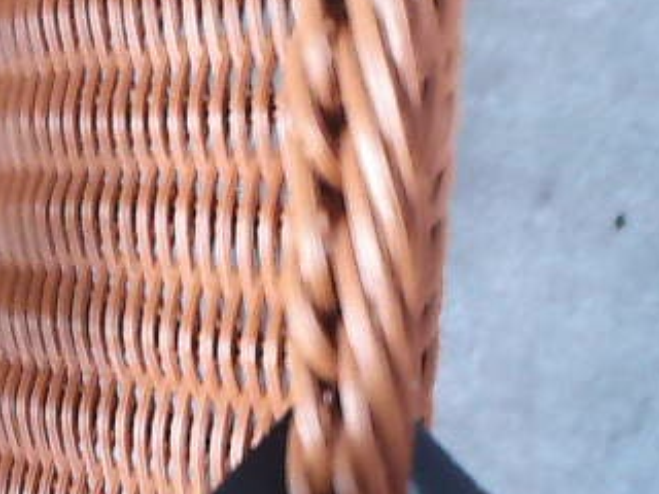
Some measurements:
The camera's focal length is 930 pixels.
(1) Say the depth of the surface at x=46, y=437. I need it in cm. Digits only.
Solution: 20.4
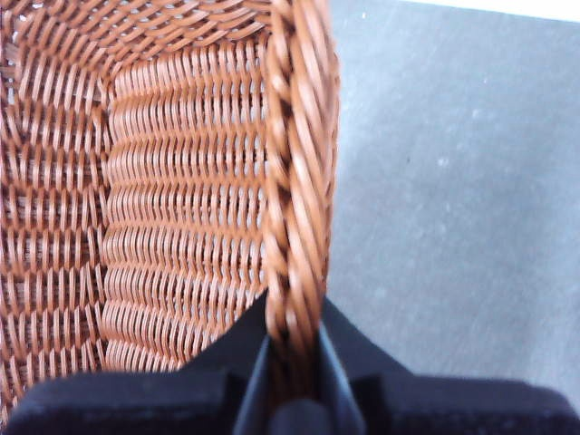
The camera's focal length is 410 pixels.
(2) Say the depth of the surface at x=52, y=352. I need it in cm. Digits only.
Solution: 20.8
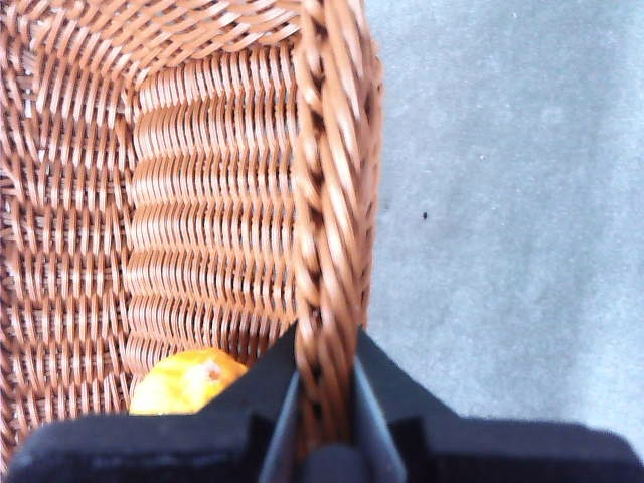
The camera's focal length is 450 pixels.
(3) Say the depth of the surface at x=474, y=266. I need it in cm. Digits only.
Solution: 24.8
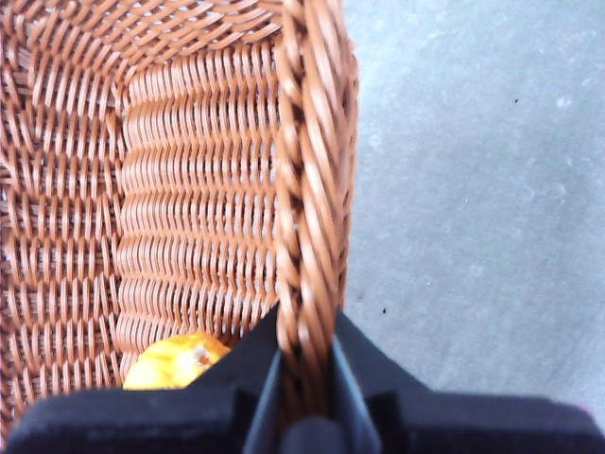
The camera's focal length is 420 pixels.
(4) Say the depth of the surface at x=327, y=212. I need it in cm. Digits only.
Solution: 9.3
